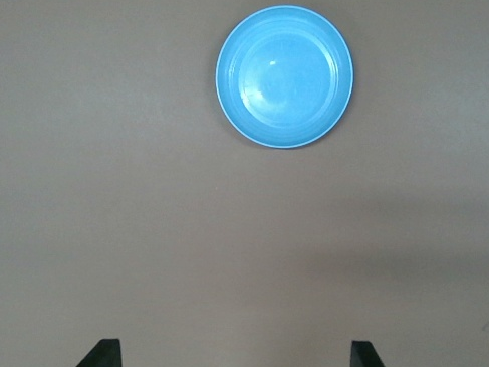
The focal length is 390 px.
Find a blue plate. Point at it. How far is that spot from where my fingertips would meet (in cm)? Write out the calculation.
Where the fingertips would meet: at (235, 362), depth ~ 16.4 cm
Blue plate: at (284, 64), depth ~ 57.7 cm
Ahead = object depth - fingertip depth = 57.7 - 16.4 = 41.3 cm
Right of the fingertips ~ 4.7 cm
Down from the fingertips ~ -28.6 cm
Straight-line distance = sqrt(ahead**2 + right**2 + down**2) = sqrt(41.3**2 + 4.7**2 + (-28.6)**2) = 50.5 cm
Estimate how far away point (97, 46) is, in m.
0.585
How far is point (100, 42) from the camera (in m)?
0.584
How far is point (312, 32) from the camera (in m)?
0.560
